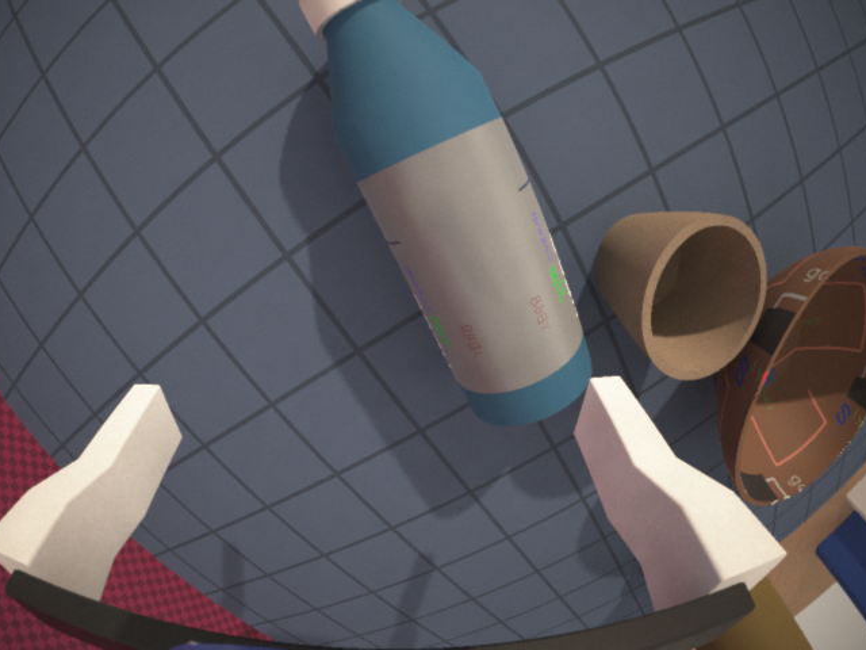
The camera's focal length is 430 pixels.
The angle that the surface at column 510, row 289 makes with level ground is 6 degrees.
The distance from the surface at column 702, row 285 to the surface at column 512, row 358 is 0.10 metres.
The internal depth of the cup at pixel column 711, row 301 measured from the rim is 0.05 metres.
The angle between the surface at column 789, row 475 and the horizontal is 74 degrees.
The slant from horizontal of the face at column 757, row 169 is 0 degrees.
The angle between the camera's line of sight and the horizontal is 68 degrees.
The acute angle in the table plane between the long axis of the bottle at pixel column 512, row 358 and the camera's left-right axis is 65 degrees.
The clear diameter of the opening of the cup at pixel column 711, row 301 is 0.05 metres.
